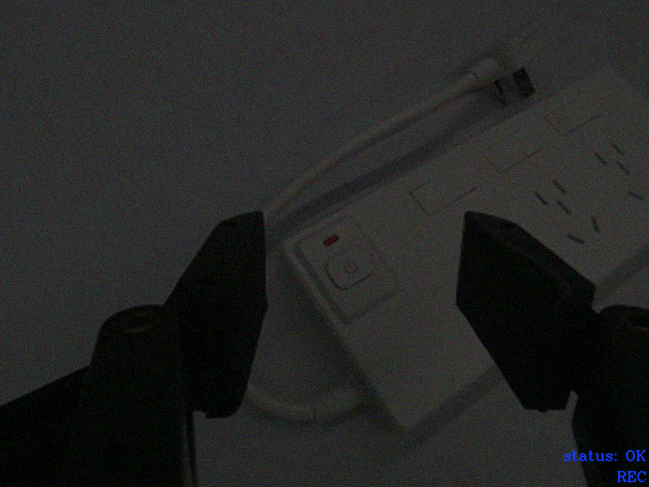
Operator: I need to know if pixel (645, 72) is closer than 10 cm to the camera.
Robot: No
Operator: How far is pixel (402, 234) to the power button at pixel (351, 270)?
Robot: Approx. 2.8 cm
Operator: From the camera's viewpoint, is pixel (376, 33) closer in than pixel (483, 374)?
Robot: No
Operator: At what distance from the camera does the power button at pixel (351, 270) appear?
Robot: Approx. 17.2 cm
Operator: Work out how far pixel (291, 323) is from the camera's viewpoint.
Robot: Approx. 18.9 cm
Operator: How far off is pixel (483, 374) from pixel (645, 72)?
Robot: Approx. 24.2 cm
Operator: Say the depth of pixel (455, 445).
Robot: Approx. 17.6 cm
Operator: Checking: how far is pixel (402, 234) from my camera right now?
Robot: Approx. 18.3 cm
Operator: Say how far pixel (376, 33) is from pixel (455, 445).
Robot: Approx. 22.8 cm
